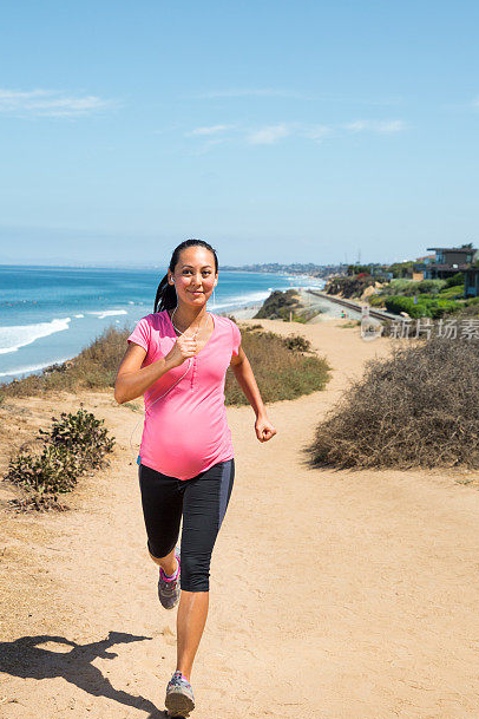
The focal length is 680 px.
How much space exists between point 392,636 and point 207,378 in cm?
252

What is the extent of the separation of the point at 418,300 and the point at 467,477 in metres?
36.9

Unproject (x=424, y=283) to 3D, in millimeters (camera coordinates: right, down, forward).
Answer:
(17140, -7023, 62972)

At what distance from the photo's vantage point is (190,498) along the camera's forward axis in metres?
3.21

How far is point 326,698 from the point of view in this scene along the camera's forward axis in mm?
3620

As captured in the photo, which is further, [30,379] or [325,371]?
[325,371]

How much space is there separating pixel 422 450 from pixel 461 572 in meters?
3.02

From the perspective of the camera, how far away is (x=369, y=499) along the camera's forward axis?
7949 millimetres

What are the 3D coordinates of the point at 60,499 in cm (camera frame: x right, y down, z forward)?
(-199, 156, 760)

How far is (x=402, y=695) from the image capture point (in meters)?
3.64

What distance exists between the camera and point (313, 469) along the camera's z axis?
9538mm

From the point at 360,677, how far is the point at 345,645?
1.79 ft

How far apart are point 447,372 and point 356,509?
2636mm

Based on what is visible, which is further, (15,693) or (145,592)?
(145,592)

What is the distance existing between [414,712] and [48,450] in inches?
220

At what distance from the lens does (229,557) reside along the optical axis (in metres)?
6.32

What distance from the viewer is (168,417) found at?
3127mm

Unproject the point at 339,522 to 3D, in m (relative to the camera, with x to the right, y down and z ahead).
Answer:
(1.06, 1.73, 7.34)

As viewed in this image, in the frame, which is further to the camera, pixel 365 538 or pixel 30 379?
pixel 30 379

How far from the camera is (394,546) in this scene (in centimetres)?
658

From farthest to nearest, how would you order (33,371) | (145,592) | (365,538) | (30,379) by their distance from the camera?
(33,371), (30,379), (365,538), (145,592)

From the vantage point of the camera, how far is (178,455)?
10.3 ft

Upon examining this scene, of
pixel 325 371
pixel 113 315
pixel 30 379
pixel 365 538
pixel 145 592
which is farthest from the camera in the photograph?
pixel 113 315
